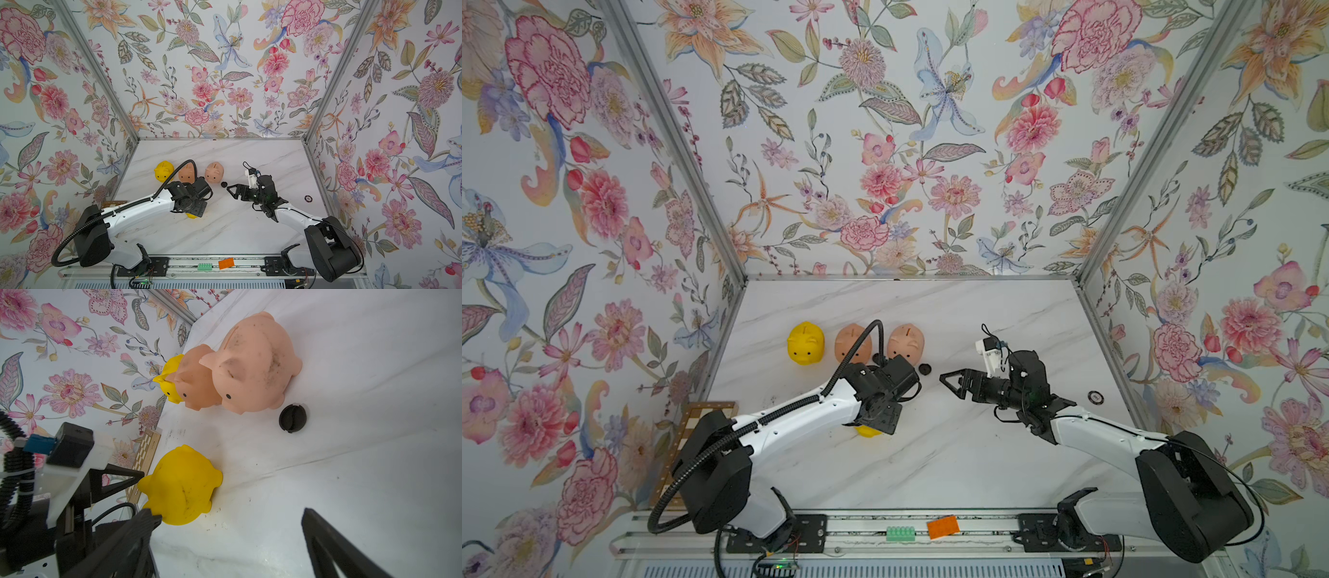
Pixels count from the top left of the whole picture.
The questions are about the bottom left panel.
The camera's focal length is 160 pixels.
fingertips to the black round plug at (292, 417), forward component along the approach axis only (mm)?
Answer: 130 millimeters
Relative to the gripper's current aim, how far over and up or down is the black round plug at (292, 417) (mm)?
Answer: right: 85 millimeters / up: 5 millimeters
